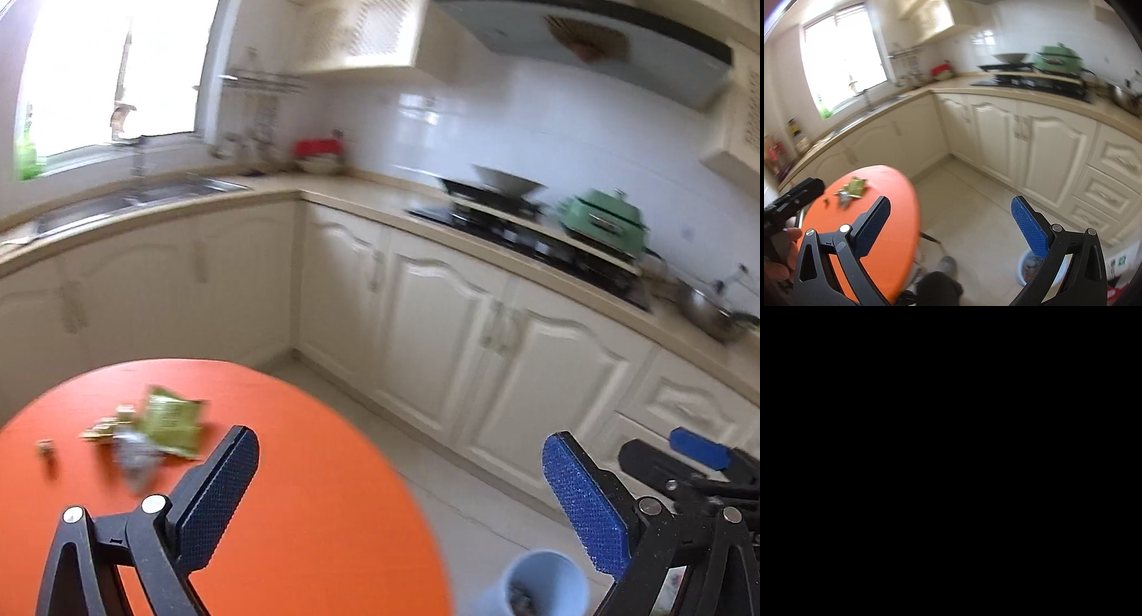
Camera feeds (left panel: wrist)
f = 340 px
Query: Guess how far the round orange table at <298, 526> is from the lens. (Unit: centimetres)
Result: 27.2cm.
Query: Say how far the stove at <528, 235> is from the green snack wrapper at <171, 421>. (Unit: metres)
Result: 1.020m.
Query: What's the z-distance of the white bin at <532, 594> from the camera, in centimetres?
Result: 67.0cm.
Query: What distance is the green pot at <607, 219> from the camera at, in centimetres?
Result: 80.4cm.
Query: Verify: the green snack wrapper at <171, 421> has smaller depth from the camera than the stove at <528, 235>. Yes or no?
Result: Yes.
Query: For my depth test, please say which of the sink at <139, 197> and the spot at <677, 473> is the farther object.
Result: The sink at <139, 197>.
